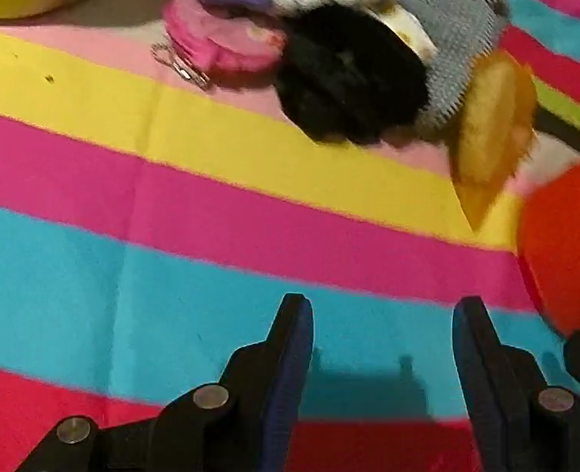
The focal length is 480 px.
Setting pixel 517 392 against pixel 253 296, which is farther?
pixel 253 296

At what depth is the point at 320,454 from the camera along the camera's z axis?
0.197m

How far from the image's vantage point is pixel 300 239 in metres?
0.234

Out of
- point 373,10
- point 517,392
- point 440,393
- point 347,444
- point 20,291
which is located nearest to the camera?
point 517,392

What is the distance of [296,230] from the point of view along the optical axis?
23.5cm

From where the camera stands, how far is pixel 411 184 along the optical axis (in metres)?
0.279

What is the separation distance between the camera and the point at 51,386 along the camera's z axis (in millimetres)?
164

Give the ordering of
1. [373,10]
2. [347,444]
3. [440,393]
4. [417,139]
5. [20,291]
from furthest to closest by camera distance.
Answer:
[417,139] > [373,10] > [440,393] > [347,444] > [20,291]

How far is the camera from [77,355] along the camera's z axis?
173 millimetres

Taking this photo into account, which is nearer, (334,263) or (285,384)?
(285,384)

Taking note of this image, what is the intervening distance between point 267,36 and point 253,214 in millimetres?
100

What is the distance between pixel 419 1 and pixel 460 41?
0.044 meters

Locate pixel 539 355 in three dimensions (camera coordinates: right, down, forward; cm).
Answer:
(15.8, 8.2, 27.2)

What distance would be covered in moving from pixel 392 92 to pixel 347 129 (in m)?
0.034

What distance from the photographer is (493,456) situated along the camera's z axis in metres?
0.072

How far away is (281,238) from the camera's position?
23.0 cm

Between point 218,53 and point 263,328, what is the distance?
5.45 inches

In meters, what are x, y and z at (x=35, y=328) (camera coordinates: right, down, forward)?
(-0.103, 0.039, 0.169)

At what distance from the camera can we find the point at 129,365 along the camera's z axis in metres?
0.180

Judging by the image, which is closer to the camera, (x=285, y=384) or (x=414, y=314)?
(x=285, y=384)

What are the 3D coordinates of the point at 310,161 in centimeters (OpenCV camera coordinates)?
(1.1, -4.0, 25.5)

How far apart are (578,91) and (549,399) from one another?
0.509m

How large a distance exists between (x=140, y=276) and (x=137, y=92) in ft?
0.307
